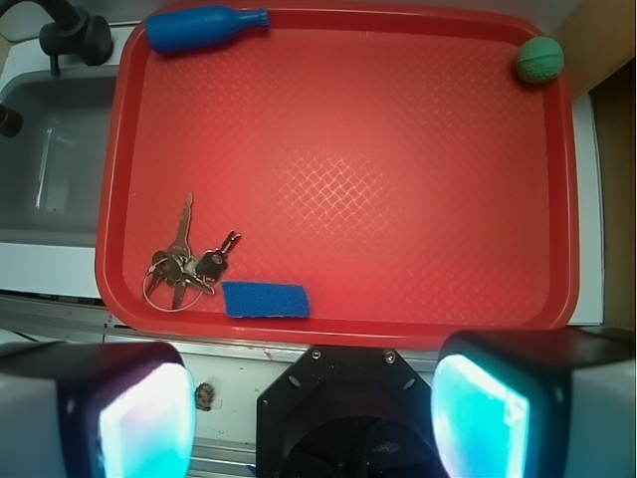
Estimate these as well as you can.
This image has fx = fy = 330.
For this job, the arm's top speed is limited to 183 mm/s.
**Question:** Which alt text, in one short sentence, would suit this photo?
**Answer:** A red tray beside a sink holds a blue bottle, a green ball, a bunch of keys and a blue rectangular pad.

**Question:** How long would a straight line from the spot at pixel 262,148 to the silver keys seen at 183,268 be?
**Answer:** 12.8 centimeters.

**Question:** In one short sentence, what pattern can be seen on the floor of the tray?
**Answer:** The tray's floor has a raised crisscross pattern.

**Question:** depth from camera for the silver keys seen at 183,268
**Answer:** 28.6 centimeters.

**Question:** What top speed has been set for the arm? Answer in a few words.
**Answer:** 183 mm/s

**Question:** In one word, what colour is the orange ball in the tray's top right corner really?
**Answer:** Green

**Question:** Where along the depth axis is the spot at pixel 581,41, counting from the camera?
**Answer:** 25.3 centimeters.

